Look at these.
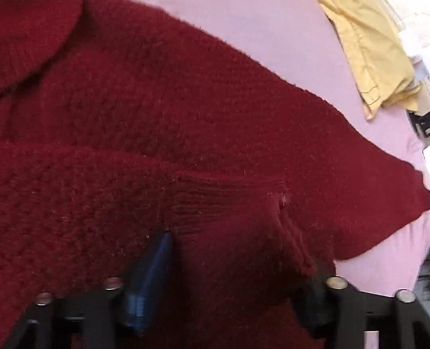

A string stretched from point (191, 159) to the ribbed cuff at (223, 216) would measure 3.4 centimeters.
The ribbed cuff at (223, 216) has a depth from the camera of 12.4 centimeters.
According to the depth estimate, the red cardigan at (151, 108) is 11.8 centimeters from the camera.
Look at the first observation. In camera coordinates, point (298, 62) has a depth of 24.7 centimeters.
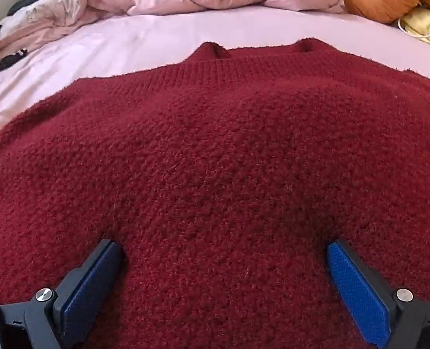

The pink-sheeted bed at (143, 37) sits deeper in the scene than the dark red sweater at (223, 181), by 28.4 centimeters.
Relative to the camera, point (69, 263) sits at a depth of 9.6 centimeters.
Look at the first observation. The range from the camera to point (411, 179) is 36.2 centimeters.
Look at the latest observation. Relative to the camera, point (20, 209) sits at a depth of 10.9 centimeters.
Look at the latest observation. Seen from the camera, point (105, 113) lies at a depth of 16.0 centimeters.
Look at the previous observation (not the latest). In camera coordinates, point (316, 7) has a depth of 37.2 centimeters.
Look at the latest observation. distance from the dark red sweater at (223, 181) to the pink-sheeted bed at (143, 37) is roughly 40.7 centimeters
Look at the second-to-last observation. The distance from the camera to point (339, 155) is 21.1 centimeters.
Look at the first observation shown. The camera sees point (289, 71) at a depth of 22.9 centimeters.
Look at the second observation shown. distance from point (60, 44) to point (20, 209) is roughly 61.0 centimeters
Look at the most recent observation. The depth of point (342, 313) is 7.8 centimeters.
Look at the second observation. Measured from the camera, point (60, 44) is 49.3 centimeters away.
